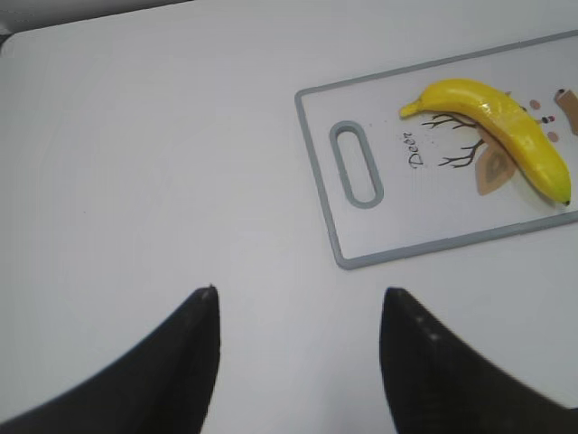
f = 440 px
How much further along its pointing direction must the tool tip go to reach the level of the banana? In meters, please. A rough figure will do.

The approach-axis offset between the TCP and the banana is 0.38 m.

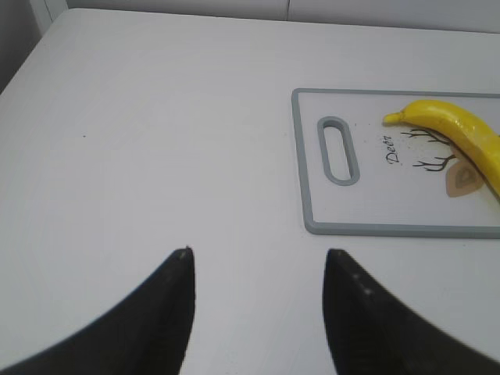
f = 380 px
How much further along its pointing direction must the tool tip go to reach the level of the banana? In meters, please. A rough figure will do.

The approach-axis offset between the TCP and the banana is 0.35 m.

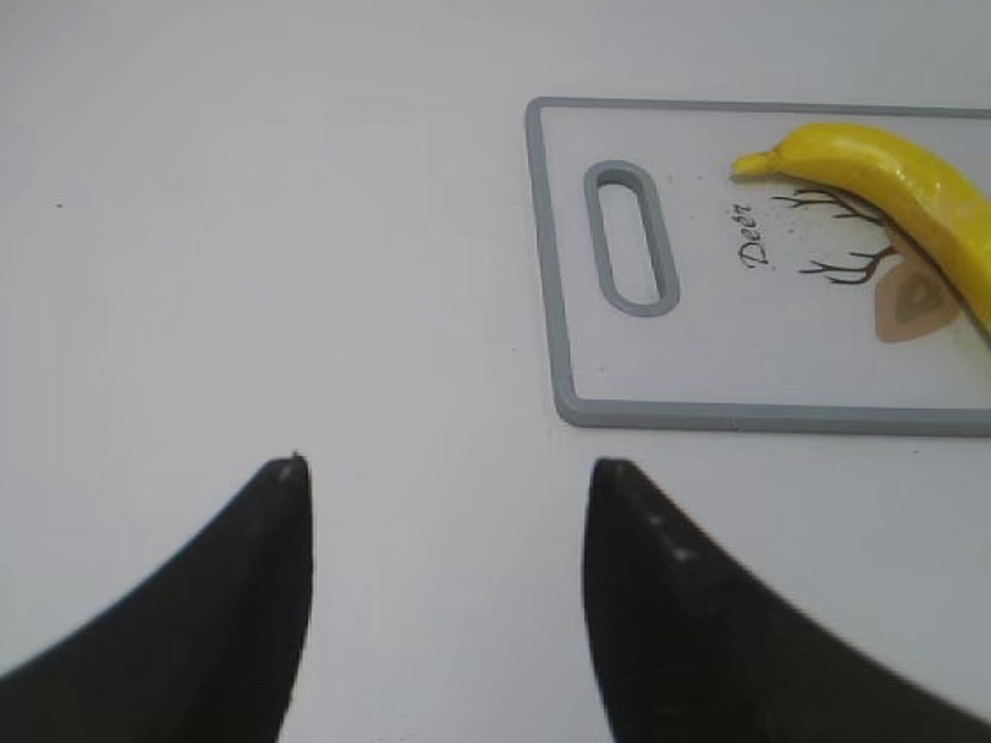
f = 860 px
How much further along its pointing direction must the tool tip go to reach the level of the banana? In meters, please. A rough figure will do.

The approach-axis offset between the TCP and the banana is 0.34 m.

